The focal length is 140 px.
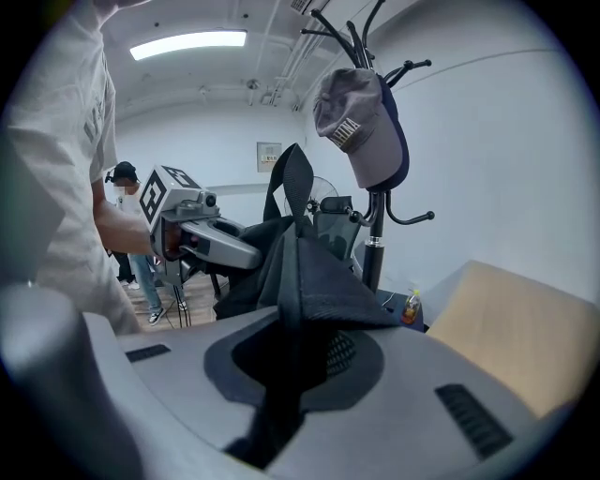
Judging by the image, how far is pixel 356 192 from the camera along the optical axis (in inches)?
59.82

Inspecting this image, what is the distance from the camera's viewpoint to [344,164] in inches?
63.70

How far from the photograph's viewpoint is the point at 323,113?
0.22 m

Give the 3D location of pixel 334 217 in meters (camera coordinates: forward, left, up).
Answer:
(1.370, -0.326, 0.201)

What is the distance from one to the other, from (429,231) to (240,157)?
269.0 cm

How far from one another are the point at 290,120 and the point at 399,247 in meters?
2.81

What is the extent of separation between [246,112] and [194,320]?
10.568 feet

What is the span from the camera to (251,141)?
82.59 inches

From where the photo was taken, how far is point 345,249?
1228 millimetres

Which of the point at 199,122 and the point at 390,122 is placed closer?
the point at 390,122

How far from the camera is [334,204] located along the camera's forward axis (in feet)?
4.43

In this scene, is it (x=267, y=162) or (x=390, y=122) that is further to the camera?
(x=267, y=162)

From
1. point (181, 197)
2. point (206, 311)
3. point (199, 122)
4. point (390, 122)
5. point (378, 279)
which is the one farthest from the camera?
point (199, 122)

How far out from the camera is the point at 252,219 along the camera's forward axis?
241.3 centimetres

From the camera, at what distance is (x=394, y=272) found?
1213mm

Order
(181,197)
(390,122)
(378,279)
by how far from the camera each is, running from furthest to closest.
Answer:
(378,279), (390,122), (181,197)

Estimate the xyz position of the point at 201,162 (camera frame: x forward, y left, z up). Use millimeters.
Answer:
(1846, 1610, 1203)

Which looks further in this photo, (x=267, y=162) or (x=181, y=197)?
(x=267, y=162)

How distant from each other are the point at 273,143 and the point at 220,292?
254.7 cm

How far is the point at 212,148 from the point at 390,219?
2708 millimetres

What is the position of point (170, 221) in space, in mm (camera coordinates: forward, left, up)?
(125, 147, 17)

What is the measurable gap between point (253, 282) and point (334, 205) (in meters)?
1.32

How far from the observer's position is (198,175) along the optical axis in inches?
73.70
